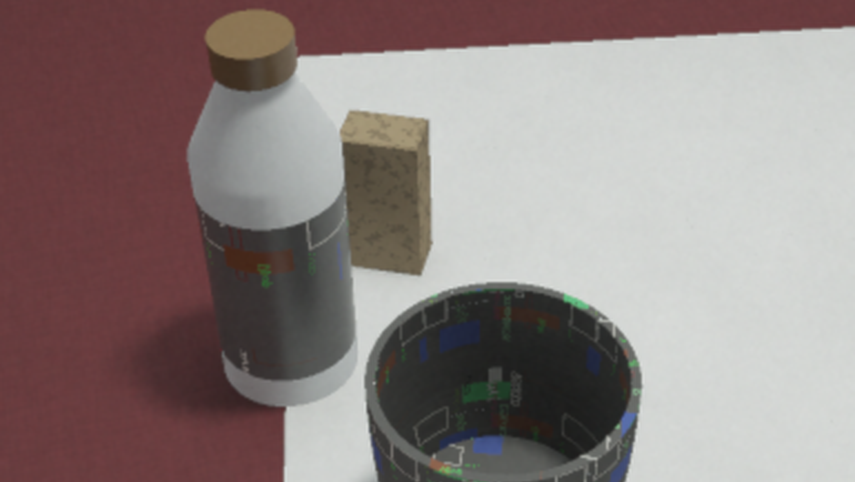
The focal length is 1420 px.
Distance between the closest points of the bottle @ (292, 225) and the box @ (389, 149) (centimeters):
3 centimeters
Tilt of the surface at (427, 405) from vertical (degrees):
6°
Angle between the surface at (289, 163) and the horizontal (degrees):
64°
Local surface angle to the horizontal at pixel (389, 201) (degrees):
90°
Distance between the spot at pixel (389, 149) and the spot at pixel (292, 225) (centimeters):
9 centimeters
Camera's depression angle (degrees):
41°
